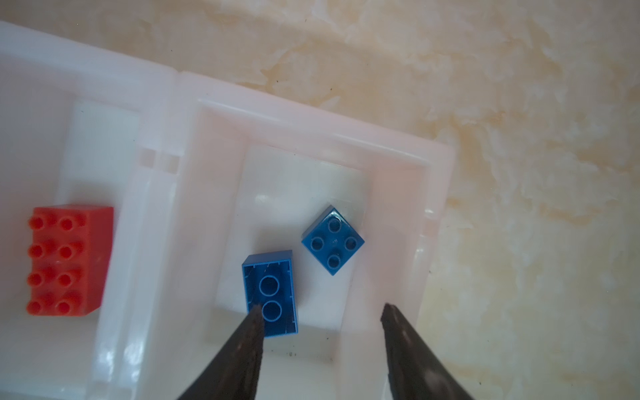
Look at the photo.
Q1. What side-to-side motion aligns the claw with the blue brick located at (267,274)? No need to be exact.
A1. 3 cm left.

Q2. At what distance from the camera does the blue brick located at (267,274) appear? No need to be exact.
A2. Approx. 15 cm.

